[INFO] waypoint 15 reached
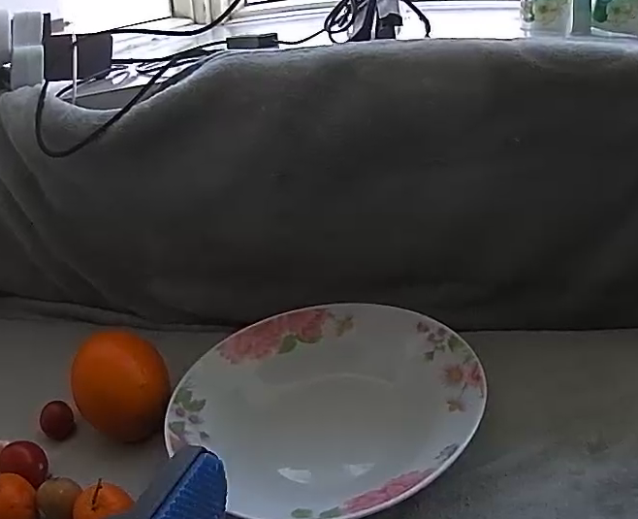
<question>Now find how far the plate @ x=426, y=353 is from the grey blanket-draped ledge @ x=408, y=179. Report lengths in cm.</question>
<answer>10.7 cm</answer>
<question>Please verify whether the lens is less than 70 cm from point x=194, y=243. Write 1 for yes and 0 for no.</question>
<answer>1</answer>
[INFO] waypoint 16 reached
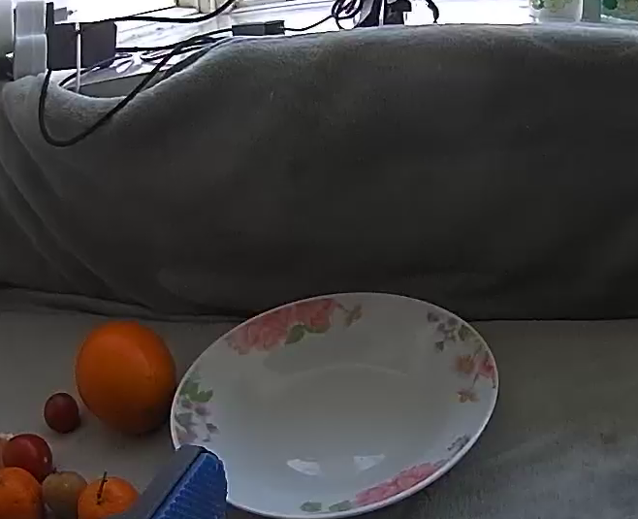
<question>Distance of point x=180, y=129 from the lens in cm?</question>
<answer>37.6 cm</answer>
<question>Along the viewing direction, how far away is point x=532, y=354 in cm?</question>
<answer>35.3 cm</answer>
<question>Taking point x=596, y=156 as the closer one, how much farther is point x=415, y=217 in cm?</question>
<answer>5.3 cm</answer>
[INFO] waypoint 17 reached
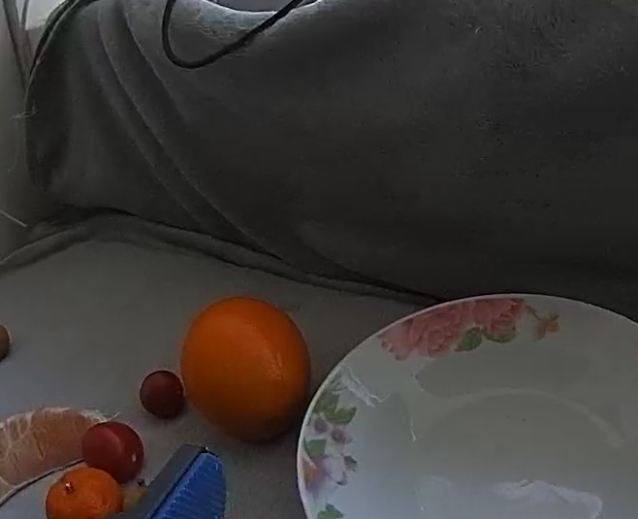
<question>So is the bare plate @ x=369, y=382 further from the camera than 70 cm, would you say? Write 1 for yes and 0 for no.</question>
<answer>0</answer>
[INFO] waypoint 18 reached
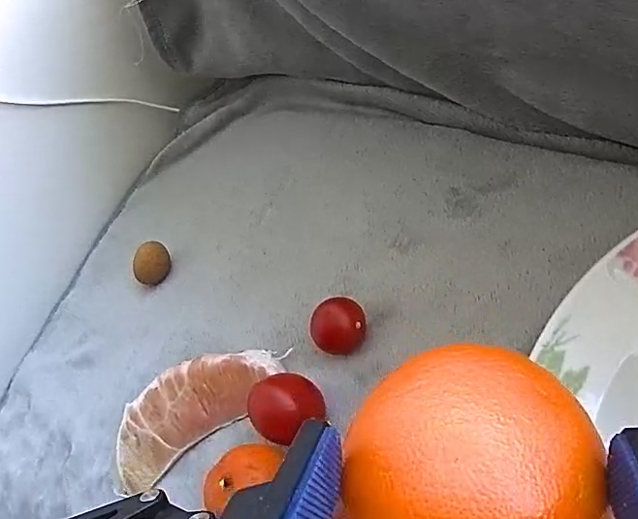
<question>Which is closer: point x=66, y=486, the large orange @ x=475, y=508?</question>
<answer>The large orange @ x=475, y=508</answer>
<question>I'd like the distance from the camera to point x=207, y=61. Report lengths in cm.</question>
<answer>41.7 cm</answer>
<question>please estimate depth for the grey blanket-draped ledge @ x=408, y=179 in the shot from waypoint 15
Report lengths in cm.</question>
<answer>36.4 cm</answer>
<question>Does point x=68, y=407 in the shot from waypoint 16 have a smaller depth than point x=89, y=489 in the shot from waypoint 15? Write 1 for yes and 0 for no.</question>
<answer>0</answer>
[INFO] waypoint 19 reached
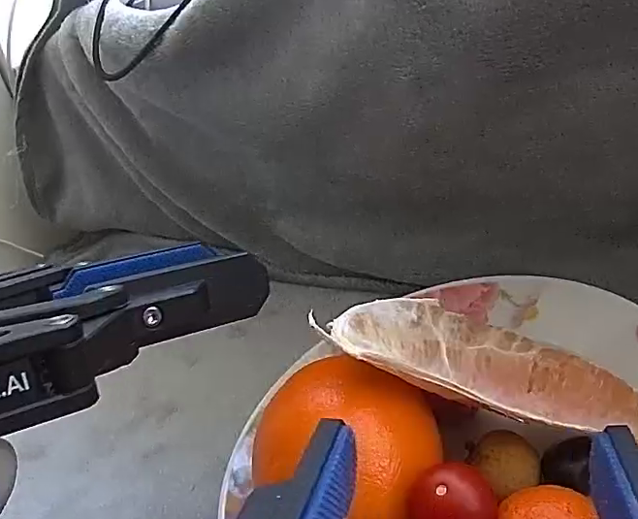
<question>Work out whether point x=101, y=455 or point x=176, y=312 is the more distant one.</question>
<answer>Point x=101, y=455</answer>
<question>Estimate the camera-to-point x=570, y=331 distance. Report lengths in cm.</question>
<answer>21.7 cm</answer>
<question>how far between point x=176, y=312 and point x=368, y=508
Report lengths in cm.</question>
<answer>7.6 cm</answer>
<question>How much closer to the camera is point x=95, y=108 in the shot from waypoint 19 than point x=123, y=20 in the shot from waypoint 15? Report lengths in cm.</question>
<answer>58.6 cm</answer>
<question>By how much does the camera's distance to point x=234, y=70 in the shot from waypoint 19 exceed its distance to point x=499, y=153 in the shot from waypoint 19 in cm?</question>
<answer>4.4 cm</answer>
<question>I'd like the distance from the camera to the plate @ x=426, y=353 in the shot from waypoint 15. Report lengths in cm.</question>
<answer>35.0 cm</answer>
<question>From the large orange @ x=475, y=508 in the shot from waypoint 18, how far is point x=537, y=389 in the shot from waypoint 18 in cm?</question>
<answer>3.0 cm</answer>
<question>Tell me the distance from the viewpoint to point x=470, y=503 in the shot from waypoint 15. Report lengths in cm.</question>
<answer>26.8 cm</answer>
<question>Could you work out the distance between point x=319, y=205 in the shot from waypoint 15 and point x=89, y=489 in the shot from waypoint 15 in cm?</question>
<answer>22.0 cm</answer>
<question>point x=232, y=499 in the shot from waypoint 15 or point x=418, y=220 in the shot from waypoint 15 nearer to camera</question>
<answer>Point x=232, y=499 in the shot from waypoint 15</answer>
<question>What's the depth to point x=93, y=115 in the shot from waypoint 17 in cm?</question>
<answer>44.5 cm</answer>
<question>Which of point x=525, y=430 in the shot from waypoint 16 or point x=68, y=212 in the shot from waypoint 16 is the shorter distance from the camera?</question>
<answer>Point x=525, y=430 in the shot from waypoint 16</answer>
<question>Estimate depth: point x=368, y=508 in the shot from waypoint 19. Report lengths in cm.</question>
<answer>16.1 cm</answer>
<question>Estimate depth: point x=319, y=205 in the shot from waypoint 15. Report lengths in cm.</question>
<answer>38.1 cm</answer>
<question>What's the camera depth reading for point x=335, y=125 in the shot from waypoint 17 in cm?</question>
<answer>30.4 cm</answer>
